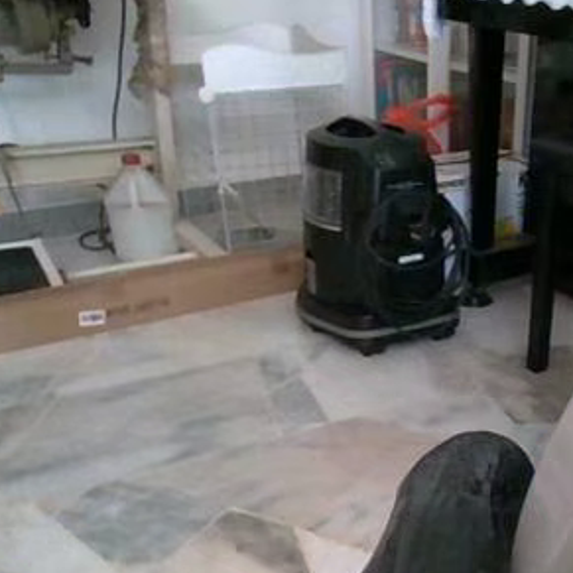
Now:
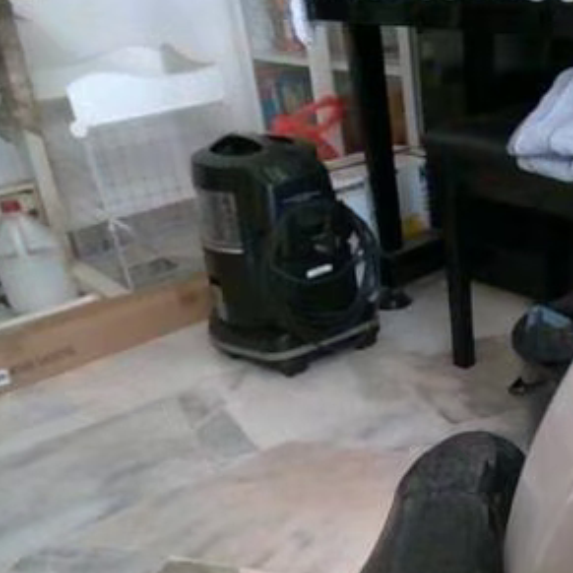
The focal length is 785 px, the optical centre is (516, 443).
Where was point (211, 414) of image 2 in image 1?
[288, 380]
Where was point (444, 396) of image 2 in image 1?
[512, 397]
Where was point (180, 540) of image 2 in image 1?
[242, 493]
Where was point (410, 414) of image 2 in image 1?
[476, 409]
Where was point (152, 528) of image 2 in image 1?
[218, 478]
